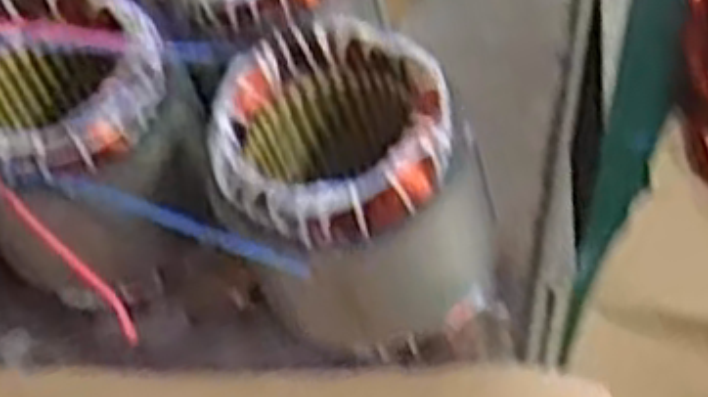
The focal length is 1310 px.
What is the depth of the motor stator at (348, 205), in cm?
79.7
